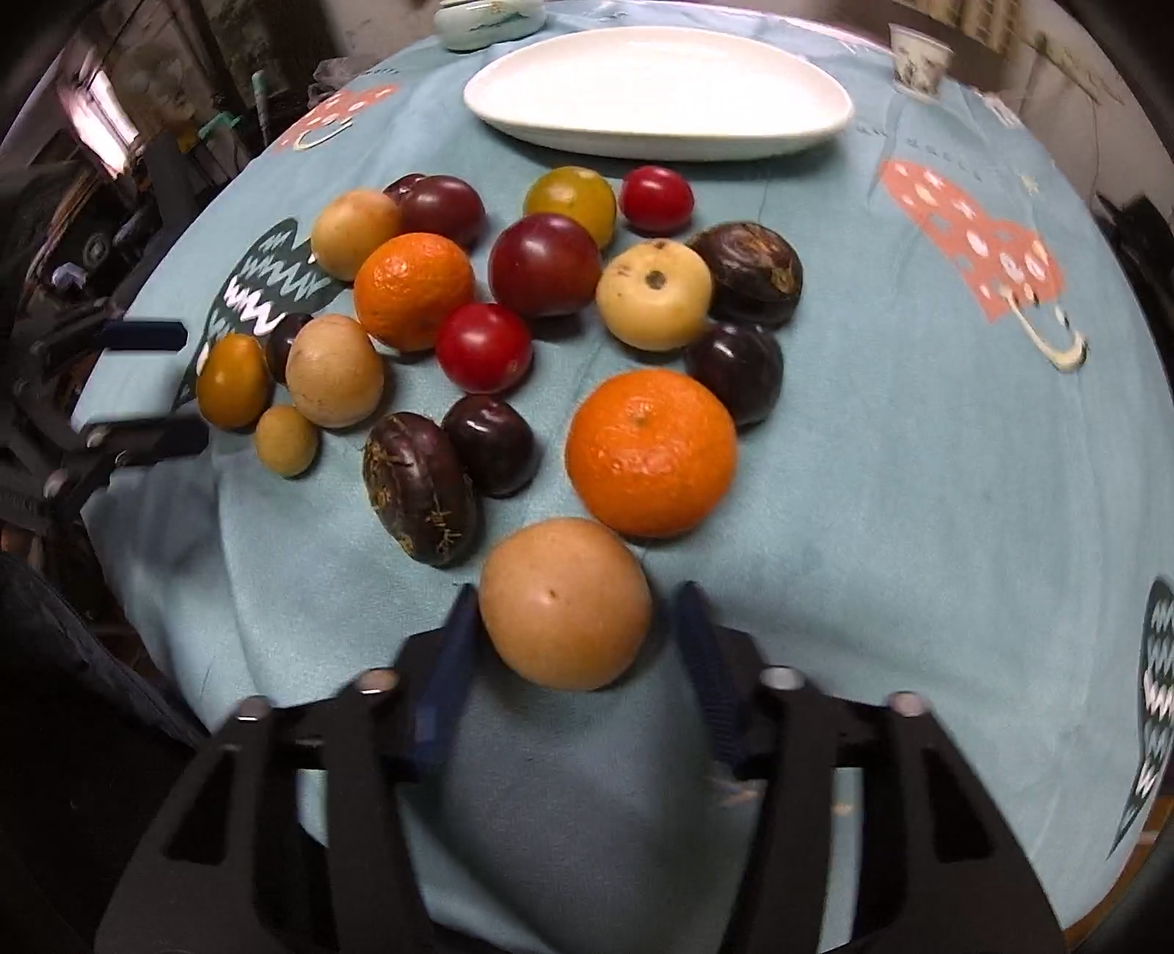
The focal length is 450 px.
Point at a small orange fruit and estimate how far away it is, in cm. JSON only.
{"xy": [650, 442], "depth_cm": 10.3}
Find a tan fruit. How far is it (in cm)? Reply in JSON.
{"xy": [564, 597], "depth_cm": 9.7}
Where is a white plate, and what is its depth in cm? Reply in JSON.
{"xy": [569, 107], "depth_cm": 22.2}
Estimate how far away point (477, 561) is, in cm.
13.2
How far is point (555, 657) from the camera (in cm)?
9.6
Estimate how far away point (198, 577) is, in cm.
14.0
